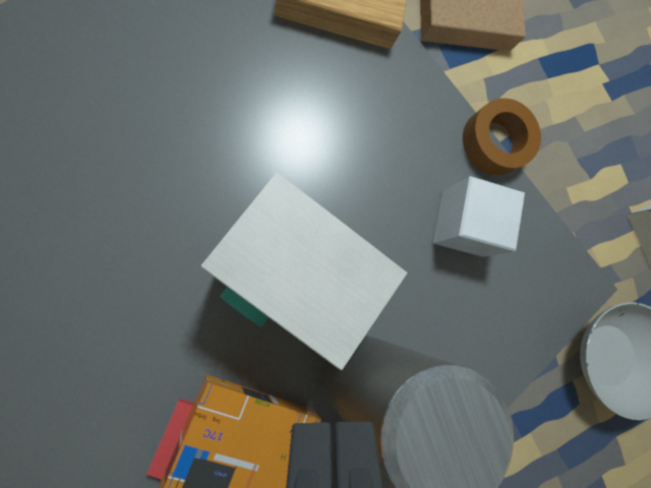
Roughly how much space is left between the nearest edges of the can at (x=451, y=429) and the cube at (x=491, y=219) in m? 0.081 m
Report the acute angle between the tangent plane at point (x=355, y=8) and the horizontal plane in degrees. 0°
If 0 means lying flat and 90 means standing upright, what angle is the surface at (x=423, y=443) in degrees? 0°
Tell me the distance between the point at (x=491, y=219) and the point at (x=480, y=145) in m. 0.062 m
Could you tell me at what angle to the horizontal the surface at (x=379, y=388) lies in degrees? 90°
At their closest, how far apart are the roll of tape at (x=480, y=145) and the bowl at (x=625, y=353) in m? 0.118 m
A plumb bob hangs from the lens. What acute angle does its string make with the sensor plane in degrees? 77°
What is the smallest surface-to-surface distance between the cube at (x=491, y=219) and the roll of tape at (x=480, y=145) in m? 0.024 m
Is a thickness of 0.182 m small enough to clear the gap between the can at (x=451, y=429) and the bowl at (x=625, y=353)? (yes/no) No
